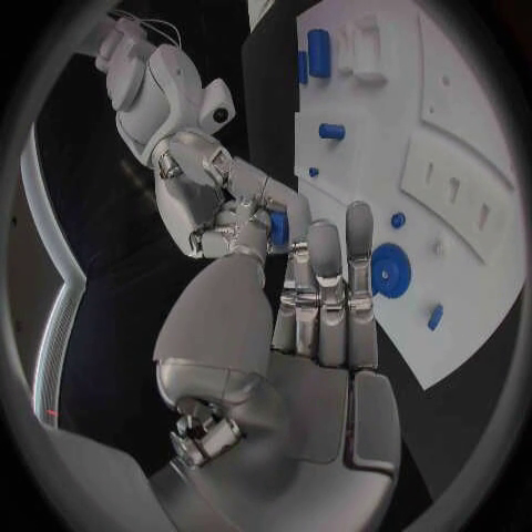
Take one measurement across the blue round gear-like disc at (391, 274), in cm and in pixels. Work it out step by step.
Real span ≈ 5.8 cm
Edge pixels: (391, 243), (391, 298)
Apparent span = 298 - 243 = 55 px
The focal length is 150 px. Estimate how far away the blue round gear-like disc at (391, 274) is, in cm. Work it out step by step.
Distance = focal length · real span / apparent span = 150 · 5.8 / 55 = 15.8 cm
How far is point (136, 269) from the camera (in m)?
0.934
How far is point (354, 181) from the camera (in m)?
0.173
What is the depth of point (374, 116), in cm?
11.6
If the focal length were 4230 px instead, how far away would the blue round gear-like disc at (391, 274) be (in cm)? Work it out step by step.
Distance = focal length · real span / apparent span = 4230 · 5.8 / 55 = 446.1 cm
